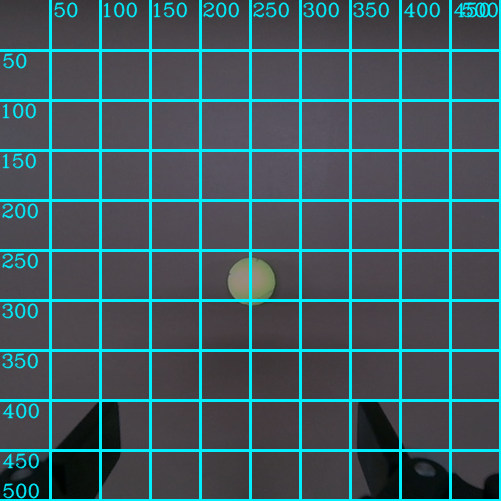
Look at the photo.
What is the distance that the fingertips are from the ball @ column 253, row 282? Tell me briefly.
Right now, the ball @ column 253, row 282 is 377 mm from the gripper tips.
